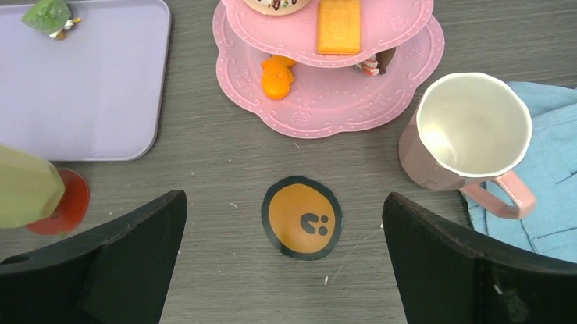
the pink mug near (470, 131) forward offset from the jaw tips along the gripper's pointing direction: 14 centimeters
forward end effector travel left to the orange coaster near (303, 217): 10 centimeters
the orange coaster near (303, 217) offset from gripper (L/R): Right: 2 centimeters
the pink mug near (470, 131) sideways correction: Right: 17 centimeters
